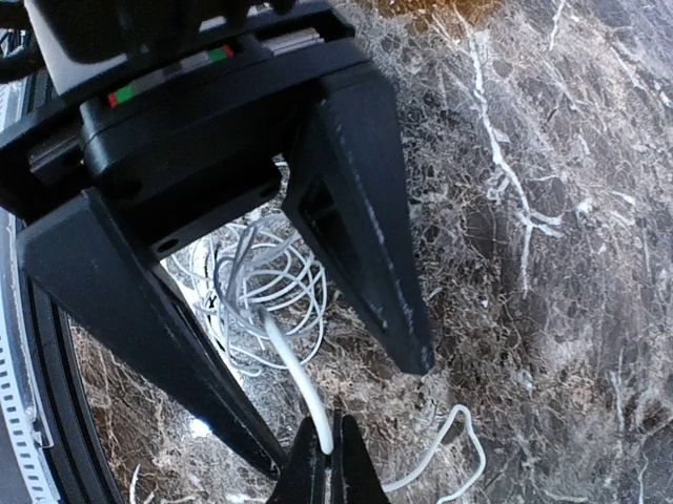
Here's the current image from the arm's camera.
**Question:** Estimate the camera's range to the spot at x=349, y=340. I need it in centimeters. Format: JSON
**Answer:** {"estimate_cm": 20.1}

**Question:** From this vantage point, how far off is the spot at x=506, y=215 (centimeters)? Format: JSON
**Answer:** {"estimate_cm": 20.2}

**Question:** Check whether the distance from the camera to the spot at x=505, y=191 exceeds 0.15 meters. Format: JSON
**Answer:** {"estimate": true}

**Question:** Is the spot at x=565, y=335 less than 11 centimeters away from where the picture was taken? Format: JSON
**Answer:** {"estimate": false}

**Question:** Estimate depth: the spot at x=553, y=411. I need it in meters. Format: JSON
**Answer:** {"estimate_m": 0.180}

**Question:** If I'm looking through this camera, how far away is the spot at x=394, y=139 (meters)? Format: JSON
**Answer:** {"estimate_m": 0.080}

